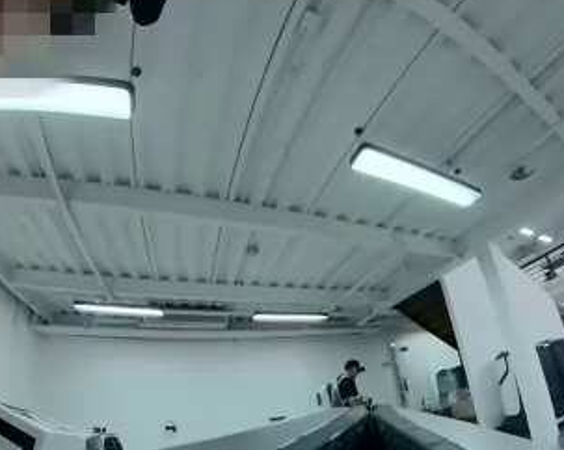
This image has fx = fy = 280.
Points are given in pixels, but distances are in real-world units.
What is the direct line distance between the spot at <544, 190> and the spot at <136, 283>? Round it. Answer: 4.8 meters
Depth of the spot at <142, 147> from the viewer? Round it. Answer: 2.0 meters
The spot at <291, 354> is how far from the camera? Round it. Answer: 4.7 meters
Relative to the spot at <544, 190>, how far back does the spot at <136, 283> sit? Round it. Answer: 1.4 meters
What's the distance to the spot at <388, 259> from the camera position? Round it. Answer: 3.1 meters
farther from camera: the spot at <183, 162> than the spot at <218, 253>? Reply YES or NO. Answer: NO
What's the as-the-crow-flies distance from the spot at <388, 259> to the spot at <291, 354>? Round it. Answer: 2.7 meters
